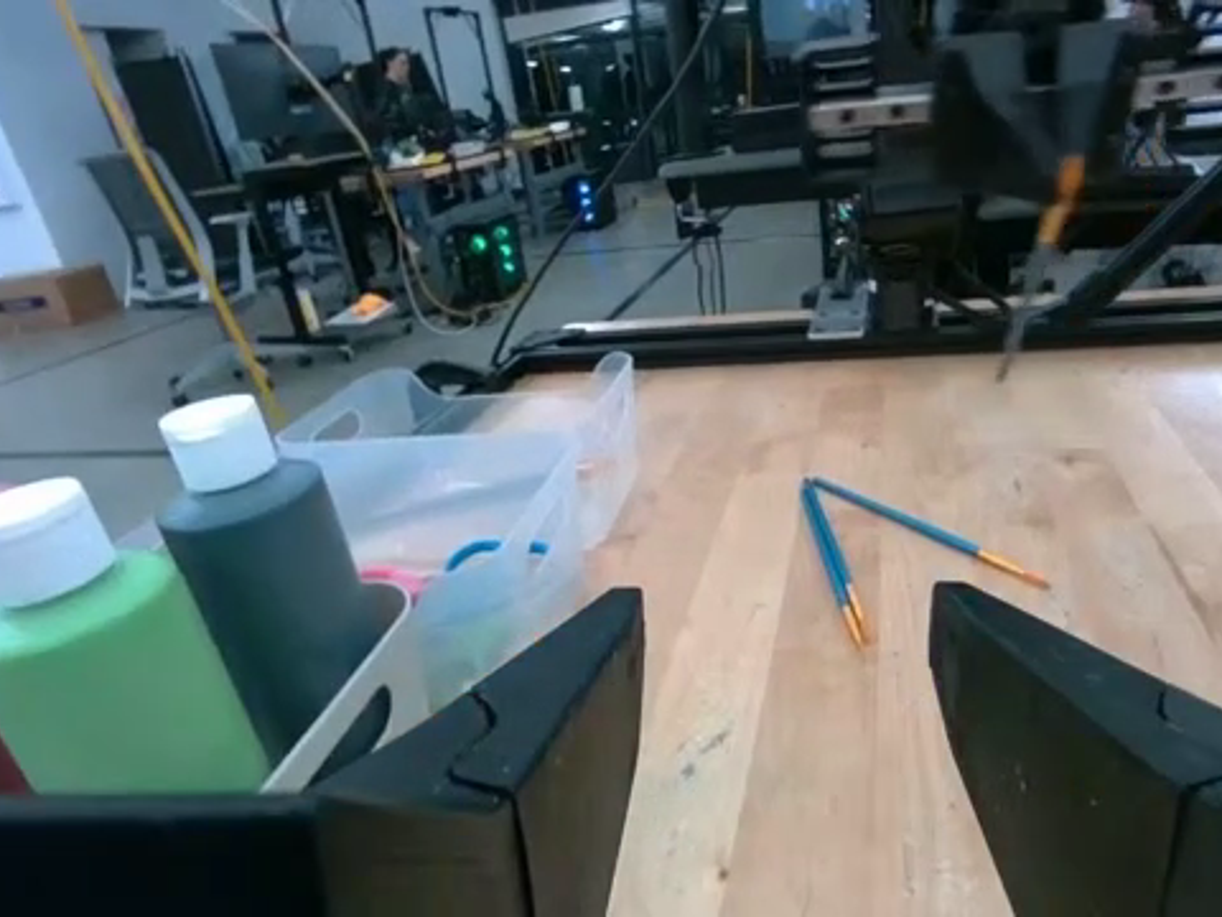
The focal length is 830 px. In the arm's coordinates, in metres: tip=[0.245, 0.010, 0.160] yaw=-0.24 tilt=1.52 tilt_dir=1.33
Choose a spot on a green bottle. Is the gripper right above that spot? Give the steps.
Green bottle: at (82, 653)
Going straight down, the gripper lands: below the image
Gap right in the image ≈ -0.162 m
Gap up in the image ≈ 0.068 m
Image right, in the arm's axes = (cos(yaw), sin(yaw)) = (cos(-0.24), sin(-0.24)) = (0.971, -0.238)
Image up, in the arm's axes = (-sin(yaw), cos(yaw)) = (0.238, 0.971)
Move = gap right × image right + gap up × image up = -0.162 × (0.971, -0.238) + 0.068 × (0.238, 0.971) = (-0.141, 0.105) m
Target = tip + move = (0.245, 0.010) + (-0.141, 0.105) = (0.104, 0.115) m
Length of the move = √((-0.141)² + 0.105²) = 0.176 m
Lined up (within 0.02 m)? 0.176 ≥ 0.02, so no
